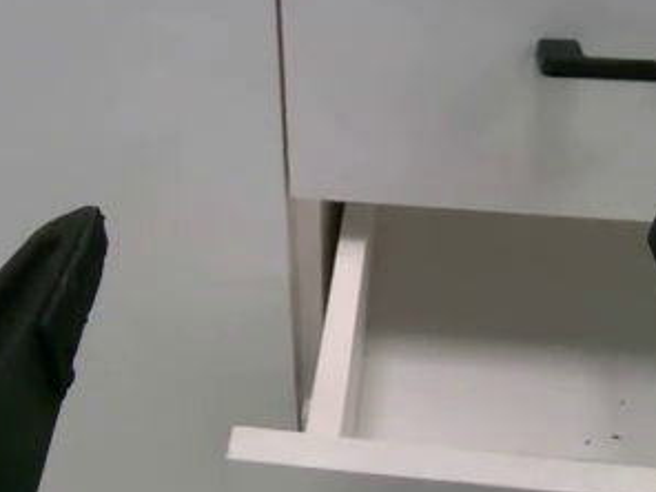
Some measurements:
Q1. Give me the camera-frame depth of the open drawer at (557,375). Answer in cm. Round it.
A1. 55

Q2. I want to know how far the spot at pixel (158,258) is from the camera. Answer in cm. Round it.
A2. 48

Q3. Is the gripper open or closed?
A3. It is open.

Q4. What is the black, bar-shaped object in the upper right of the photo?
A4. A drawer handle.

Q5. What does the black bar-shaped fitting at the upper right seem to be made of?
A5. It appears to be made of metal or hard plastic with a matte black finish.

